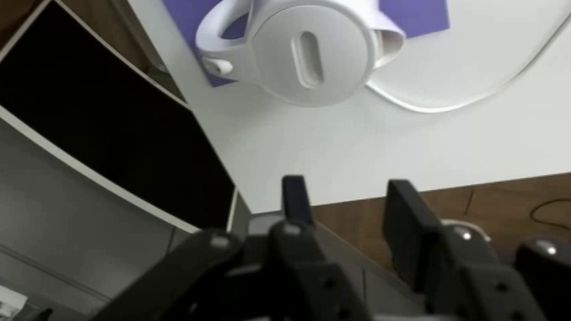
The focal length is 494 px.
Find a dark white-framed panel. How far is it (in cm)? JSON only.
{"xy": [95, 119], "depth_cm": 126.3}
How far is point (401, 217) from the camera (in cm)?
15.2
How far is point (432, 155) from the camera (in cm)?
75.1
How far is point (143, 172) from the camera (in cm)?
129.5
